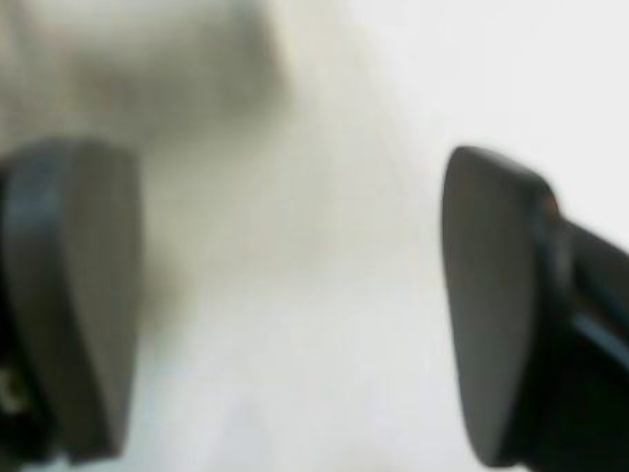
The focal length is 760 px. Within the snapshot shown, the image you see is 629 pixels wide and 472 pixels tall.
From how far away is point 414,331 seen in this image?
0.590 ft

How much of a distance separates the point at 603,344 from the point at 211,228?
0.385 feet

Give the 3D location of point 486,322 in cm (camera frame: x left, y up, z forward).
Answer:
(-2.1, -1.1, 9.3)

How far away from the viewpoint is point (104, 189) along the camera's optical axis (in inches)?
3.81

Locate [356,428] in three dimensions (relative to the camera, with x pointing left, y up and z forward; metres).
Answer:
(-0.010, -0.045, 0.174)

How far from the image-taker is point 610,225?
187 millimetres

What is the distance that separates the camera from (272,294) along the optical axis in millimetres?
177

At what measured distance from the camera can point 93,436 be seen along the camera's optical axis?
9.0 cm

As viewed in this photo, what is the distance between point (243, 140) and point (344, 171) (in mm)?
26

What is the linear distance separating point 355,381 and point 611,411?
105 mm

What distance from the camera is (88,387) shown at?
0.087 m

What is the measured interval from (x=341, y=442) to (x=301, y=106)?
0.266 feet

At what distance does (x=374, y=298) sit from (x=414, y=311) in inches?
0.39

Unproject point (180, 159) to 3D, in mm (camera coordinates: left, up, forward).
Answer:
(32, 18, 181)

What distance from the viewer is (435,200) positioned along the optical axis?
18.6 centimetres

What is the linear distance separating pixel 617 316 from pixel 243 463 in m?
0.114

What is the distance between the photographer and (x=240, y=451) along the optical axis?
17.1 centimetres

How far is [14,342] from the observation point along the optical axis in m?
0.082
